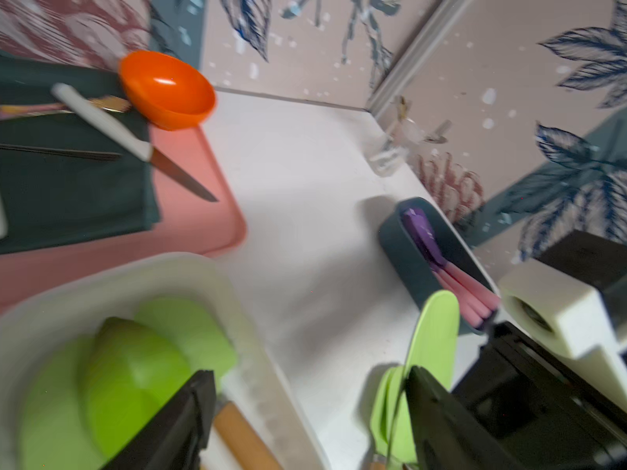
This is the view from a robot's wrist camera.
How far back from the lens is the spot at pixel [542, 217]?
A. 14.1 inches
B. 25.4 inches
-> B
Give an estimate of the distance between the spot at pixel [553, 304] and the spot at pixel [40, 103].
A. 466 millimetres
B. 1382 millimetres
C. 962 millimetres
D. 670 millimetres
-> A
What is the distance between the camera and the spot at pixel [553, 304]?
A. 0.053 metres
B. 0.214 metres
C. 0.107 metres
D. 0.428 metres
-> C
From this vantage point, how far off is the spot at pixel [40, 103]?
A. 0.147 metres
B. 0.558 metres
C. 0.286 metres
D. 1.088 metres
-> C
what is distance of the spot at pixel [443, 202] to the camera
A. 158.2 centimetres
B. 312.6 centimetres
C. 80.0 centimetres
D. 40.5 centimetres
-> C
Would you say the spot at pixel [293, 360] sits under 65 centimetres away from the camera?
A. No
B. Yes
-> B
